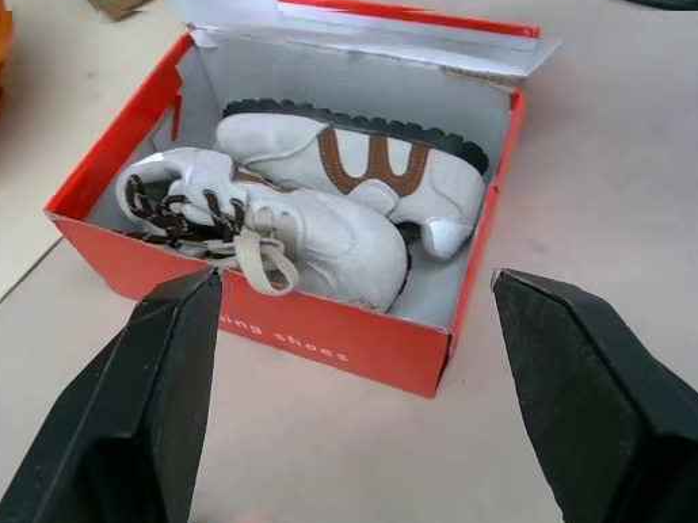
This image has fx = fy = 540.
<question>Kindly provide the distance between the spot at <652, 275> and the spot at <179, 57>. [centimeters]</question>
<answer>30.1cm</answer>
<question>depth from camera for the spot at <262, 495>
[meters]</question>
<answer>0.254m</answer>
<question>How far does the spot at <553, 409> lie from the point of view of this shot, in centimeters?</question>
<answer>8.3cm</answer>
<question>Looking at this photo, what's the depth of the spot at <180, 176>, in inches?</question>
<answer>10.9in</answer>
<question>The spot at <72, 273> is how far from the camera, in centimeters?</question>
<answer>32.9cm</answer>
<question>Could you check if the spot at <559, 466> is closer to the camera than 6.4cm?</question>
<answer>no</answer>
